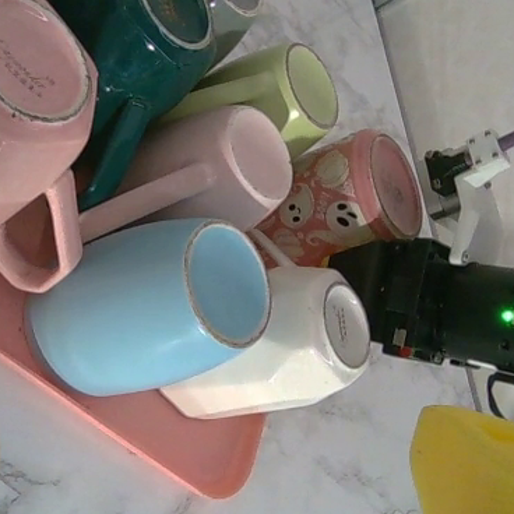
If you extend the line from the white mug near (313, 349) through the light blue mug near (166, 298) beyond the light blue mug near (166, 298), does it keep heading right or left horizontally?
left
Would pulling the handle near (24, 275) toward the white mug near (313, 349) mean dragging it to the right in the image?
yes
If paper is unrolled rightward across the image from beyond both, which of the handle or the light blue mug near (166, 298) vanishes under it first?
the handle
